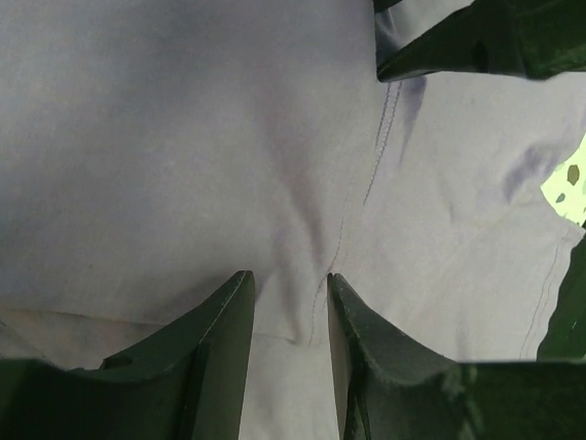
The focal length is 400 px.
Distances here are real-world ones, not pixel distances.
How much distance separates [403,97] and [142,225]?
130 mm

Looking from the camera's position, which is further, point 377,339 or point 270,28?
point 270,28

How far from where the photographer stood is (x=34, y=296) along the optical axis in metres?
0.135

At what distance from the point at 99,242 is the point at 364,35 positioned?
13.5cm

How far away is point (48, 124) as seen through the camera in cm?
12.5

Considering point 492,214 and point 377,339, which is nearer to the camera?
point 377,339

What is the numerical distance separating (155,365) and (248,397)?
130 millimetres

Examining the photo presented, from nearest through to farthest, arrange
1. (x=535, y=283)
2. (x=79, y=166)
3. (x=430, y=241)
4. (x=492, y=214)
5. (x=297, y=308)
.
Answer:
(x=79, y=166), (x=297, y=308), (x=430, y=241), (x=492, y=214), (x=535, y=283)

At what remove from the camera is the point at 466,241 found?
9.32 inches

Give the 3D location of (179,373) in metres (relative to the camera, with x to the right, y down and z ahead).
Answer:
(-0.018, 0.025, 0.066)

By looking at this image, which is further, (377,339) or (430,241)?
(430,241)

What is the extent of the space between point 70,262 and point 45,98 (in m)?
0.053

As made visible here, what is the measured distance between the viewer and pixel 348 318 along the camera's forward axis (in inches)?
3.82

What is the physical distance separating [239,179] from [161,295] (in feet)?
0.175

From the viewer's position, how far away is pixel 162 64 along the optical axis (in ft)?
0.448

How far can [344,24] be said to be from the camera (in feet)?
0.542

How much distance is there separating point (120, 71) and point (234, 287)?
7.9cm

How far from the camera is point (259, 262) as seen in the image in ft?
0.566

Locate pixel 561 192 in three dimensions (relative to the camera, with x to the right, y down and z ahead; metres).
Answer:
(0.195, -0.020, 0.279)

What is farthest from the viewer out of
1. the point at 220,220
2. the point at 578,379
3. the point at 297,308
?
the point at 297,308

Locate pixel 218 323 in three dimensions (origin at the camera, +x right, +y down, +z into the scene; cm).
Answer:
(-1.7, 2.4, 9.5)

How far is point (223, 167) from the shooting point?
155 mm

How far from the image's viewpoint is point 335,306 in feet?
0.374
